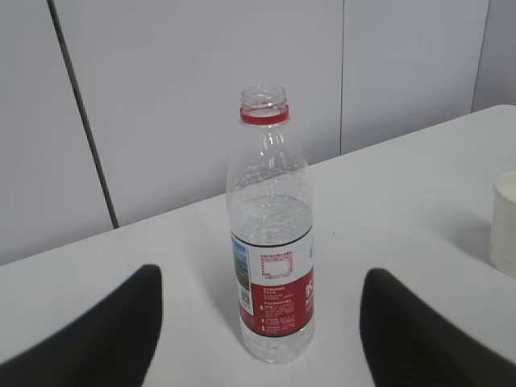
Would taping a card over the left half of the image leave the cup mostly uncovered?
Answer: Yes
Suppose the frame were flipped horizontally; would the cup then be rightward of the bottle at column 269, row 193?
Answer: No
